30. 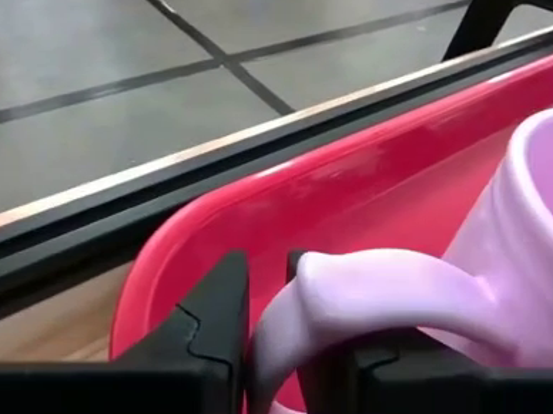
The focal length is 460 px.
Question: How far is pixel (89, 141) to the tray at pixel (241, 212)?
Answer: around 149.9 cm

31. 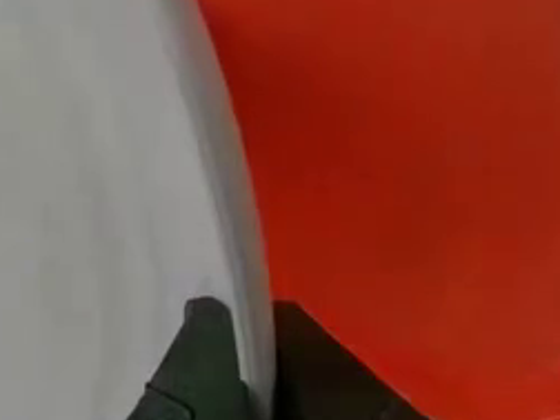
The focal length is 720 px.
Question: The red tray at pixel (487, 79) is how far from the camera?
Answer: around 29.6 cm

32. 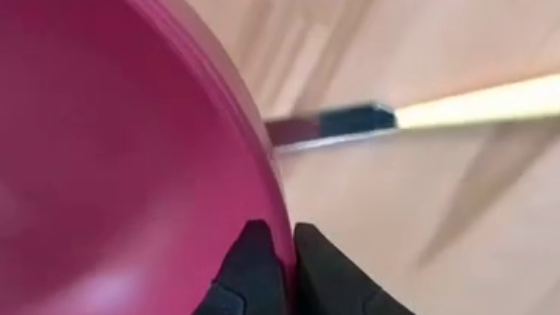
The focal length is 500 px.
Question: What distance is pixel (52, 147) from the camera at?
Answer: around 13.8 cm

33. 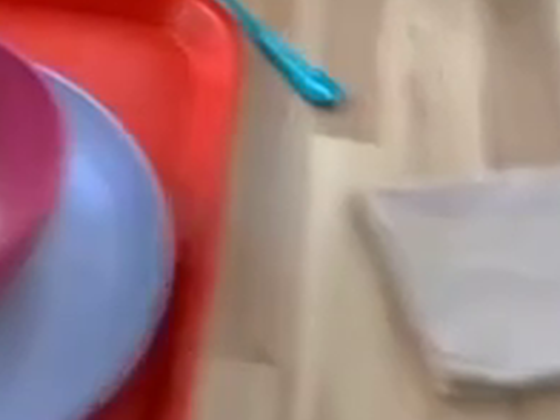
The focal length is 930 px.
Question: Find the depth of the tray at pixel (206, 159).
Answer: around 45.2 cm

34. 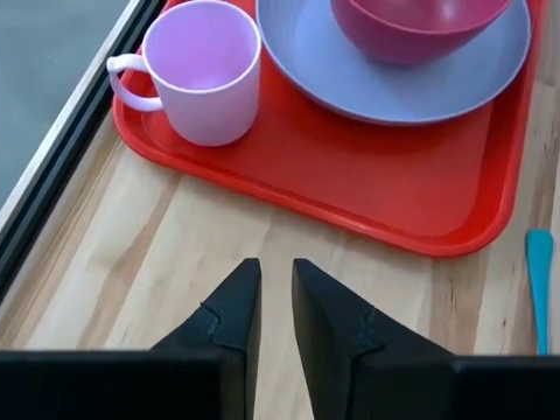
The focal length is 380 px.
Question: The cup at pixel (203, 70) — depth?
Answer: around 32.4 cm

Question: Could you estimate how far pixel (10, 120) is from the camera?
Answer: around 130.1 cm

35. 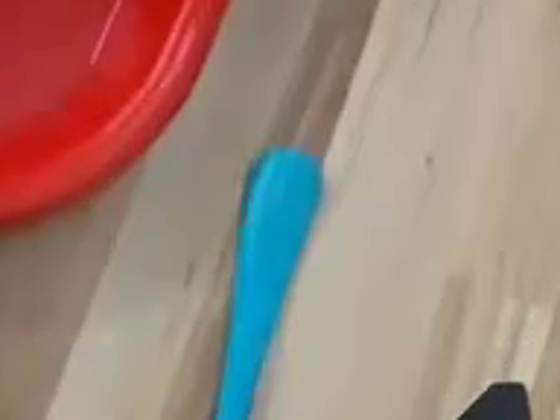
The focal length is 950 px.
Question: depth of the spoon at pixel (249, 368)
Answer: around 25.5 cm

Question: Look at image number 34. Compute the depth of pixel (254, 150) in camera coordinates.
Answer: around 34.1 cm

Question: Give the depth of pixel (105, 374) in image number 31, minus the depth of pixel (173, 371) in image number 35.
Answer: -13.1 cm

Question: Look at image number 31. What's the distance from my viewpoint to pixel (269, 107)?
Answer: around 32.0 cm

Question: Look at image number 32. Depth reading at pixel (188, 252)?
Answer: around 13.0 cm

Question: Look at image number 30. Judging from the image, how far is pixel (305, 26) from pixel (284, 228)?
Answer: around 242.2 cm

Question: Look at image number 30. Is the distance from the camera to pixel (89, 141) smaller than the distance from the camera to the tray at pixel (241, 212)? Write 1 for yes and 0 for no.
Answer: 0

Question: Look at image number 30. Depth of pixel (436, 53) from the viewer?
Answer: around 241.4 cm

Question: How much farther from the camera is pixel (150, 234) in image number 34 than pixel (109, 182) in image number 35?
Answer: 8.0 cm

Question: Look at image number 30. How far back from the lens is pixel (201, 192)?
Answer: around 17.6 cm

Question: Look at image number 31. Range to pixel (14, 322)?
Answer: around 12.6 cm

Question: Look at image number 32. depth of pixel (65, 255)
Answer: around 14.6 cm

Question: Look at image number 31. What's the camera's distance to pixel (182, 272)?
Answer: around 10.7 cm

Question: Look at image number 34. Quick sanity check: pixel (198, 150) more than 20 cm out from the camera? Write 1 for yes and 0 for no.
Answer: 1

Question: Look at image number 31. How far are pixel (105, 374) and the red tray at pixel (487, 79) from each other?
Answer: around 22.3 cm

